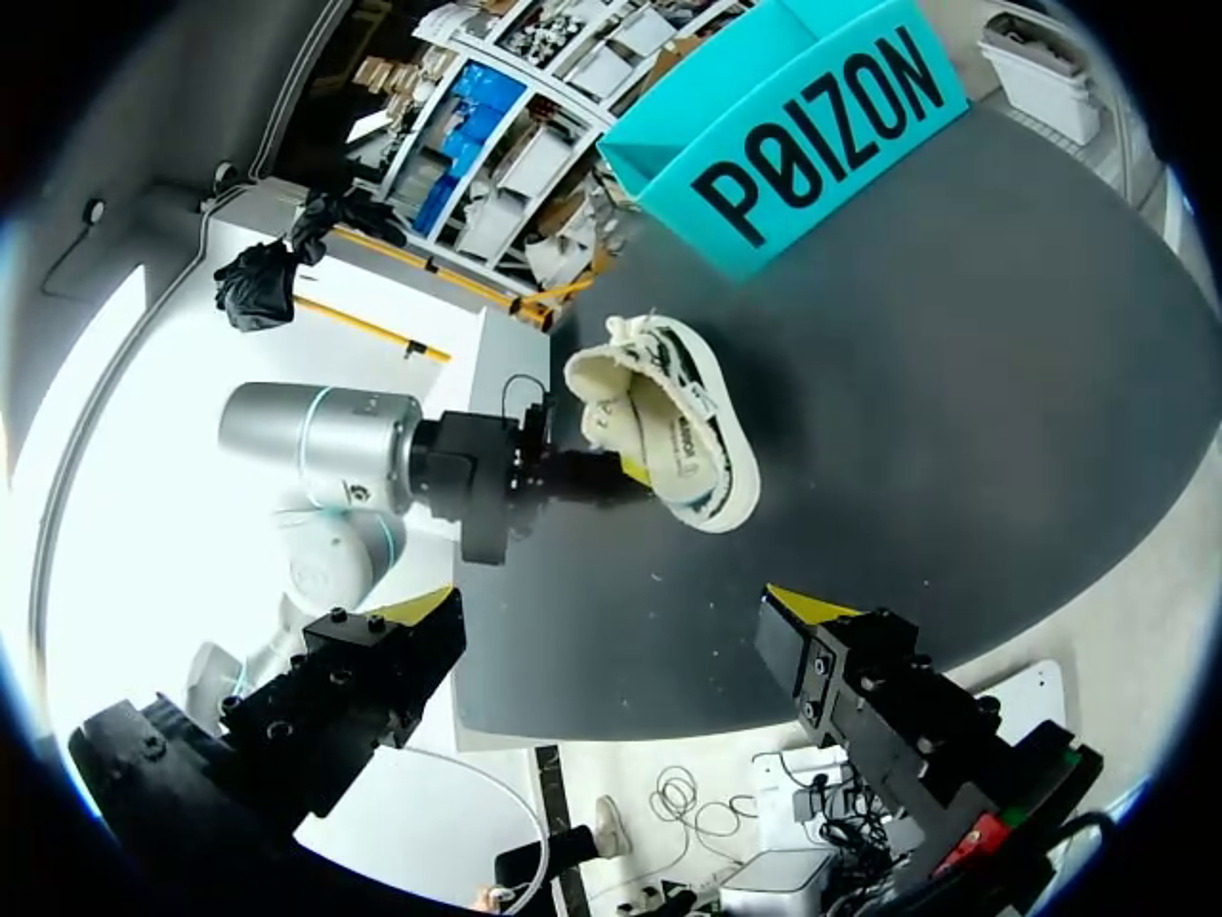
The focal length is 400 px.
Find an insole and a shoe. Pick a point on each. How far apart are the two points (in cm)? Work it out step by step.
Insole: pixel (680, 467), depth ≈ 33.1 cm
Shoe: pixel (659, 415), depth ≈ 35.2 cm
Offset in the image plane ≈ 4.7 cm
Depth offset = 35.2 − 33.1 = 2.1 cm
Straight-line distance = √(offset in the image plane² + depth offset²) = √(4.7² + 2.1²) = 5.1 cm
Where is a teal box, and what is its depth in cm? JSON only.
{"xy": [799, 153], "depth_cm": 26.1}
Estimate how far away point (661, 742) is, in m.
1.102
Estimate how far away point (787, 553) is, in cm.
28.1
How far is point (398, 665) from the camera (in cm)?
7.1
